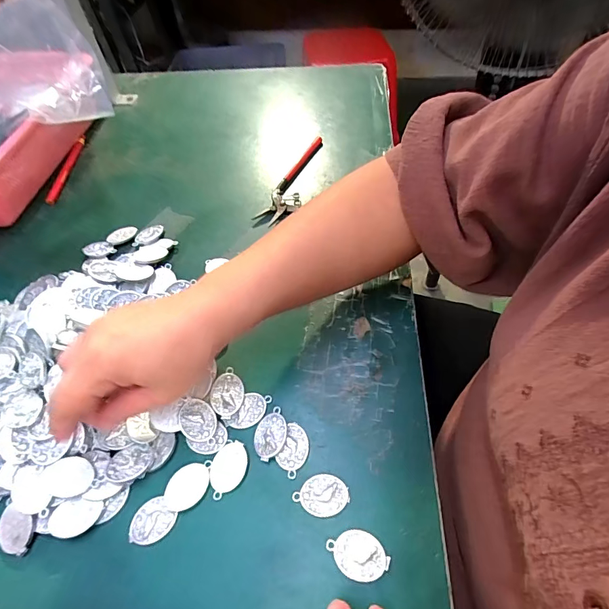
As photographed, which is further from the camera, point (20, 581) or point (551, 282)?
point (20, 581)

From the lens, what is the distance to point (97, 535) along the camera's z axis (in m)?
0.267

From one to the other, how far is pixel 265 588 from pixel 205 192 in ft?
1.290

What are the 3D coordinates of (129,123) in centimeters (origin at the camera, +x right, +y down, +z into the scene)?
(-25.6, -26.7, 56.1)

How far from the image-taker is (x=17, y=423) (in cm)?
28.1

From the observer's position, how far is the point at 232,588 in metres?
0.242

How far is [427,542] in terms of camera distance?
0.247 metres

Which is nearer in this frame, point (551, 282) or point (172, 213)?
point (551, 282)

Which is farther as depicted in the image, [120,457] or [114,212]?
[114,212]

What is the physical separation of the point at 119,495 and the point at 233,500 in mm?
82

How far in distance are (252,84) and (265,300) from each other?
498 mm

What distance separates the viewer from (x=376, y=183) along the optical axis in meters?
0.285

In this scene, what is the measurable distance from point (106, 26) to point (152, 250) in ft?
4.668

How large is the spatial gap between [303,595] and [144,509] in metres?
0.119

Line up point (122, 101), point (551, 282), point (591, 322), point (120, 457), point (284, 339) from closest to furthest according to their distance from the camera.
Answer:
point (591, 322)
point (551, 282)
point (120, 457)
point (284, 339)
point (122, 101)

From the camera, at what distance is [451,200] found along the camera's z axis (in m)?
0.267

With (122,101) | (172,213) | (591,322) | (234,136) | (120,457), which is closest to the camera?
(591,322)

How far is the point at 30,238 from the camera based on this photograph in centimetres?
43.7

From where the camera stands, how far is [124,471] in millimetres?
277

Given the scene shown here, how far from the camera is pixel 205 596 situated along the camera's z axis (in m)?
0.240

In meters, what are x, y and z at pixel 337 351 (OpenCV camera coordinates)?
(0.028, 0.040, 0.327)

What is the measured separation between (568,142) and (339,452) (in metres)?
0.241

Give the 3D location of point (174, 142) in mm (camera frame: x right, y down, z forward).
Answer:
(-177, -222, 521)
